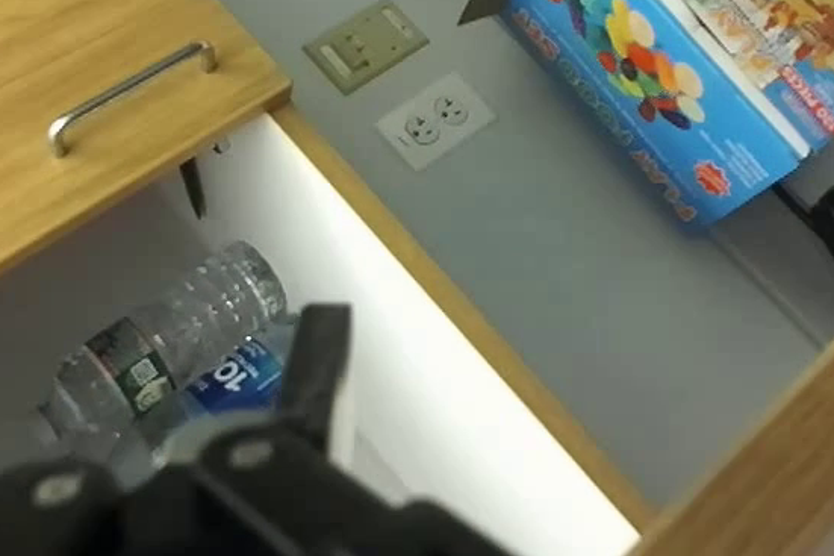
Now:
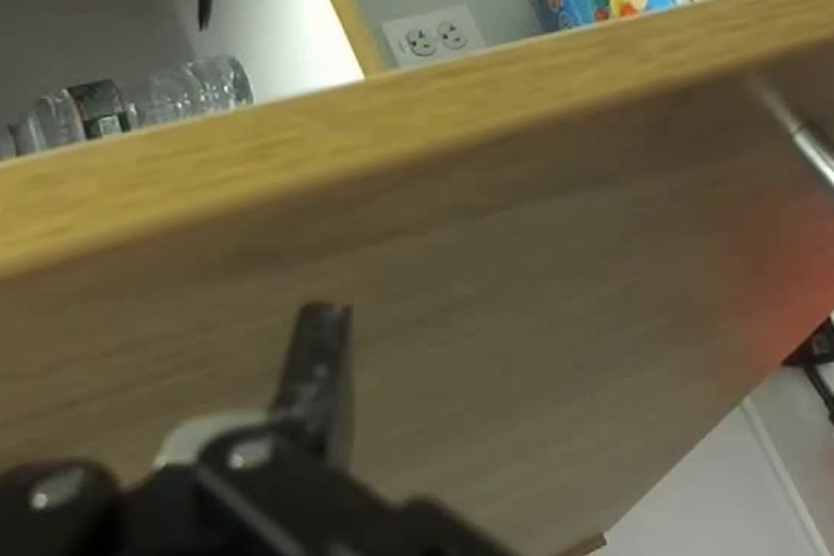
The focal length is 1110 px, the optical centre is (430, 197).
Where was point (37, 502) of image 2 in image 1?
on the gripper
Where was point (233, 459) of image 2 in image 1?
on the gripper
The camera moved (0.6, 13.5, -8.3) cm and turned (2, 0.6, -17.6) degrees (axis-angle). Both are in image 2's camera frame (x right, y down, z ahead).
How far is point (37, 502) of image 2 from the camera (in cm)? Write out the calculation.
Match in image 1: it moves with the camera, so can't triangulate
Depth by eye ~ 10.5 cm
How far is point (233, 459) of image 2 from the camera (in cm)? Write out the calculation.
Match in image 1: it moves with the camera, so can't triangulate
Depth by eye ~ 11.3 cm
